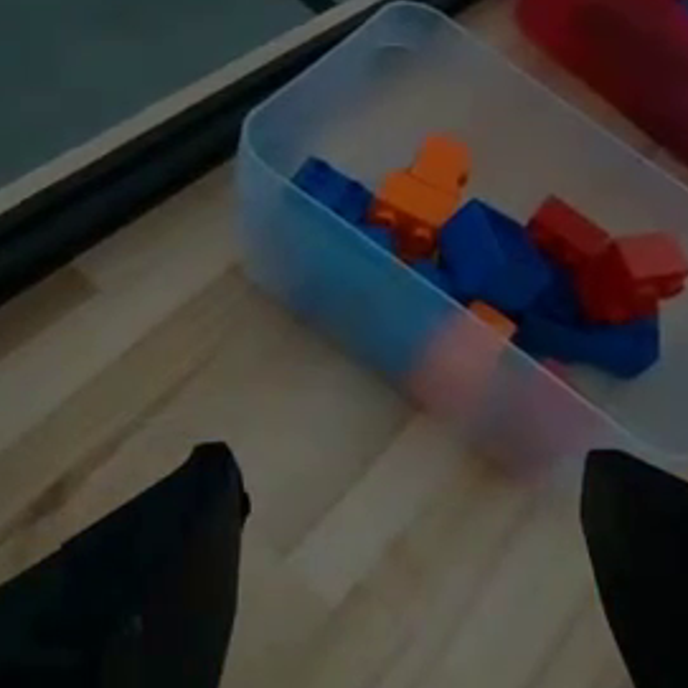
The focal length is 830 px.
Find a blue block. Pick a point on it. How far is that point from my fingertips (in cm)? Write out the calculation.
Where the fingertips would meet: pixel (427, 491), depth ≈ 11.0 cm
Blue block: pixel (493, 265), depth ≈ 30.2 cm
Ahead = object depth - fingertip depth = 30.2 - 11.0 = 19.2 cm
Right of the fingertips ≈ 4.2 cm
Down from the fingertips ≈ -4.9 cm
Total distance = √(ahead² + right² + down²) = √(19.2² + 4.2² + (-4.9)²) = 20.3 cm
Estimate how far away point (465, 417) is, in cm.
30.2
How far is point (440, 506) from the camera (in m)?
0.299
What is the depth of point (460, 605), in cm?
28.2
